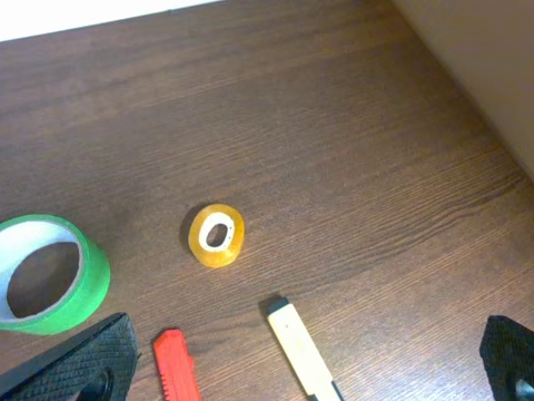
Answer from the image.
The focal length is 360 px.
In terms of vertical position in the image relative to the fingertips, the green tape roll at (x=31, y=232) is further up.
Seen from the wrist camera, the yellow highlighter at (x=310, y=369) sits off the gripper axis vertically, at 193 millimeters down.
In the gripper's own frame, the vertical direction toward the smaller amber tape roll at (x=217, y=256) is down.
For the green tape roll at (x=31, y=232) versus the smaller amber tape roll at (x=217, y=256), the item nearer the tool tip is the smaller amber tape roll.
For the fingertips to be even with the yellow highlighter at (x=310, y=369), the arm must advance 152 millimeters.
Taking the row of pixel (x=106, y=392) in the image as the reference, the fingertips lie above it.
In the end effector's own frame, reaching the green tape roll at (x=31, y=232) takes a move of 238 millimeters left, 79 millimeters down and 189 millimeters forward.
